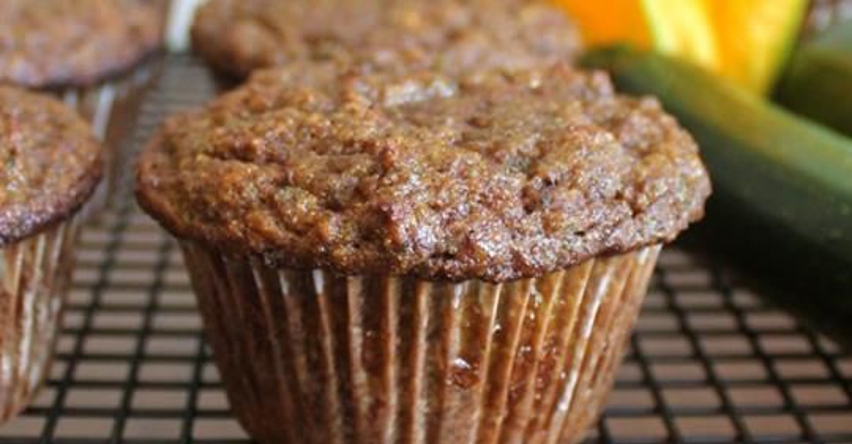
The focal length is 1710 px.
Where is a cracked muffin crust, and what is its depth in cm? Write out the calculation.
Position in the image: (426, 174)
Edge pixels: (138, 174), (706, 174)
Size in the image = 706 - 138 = 568 px
True size: about 8.0 cm
Depth = focal length * true size / size in the image = 1710 * 8.0 / 568 = 24.1 cm
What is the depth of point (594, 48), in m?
0.351
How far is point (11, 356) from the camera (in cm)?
26.2
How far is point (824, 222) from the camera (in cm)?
28.1
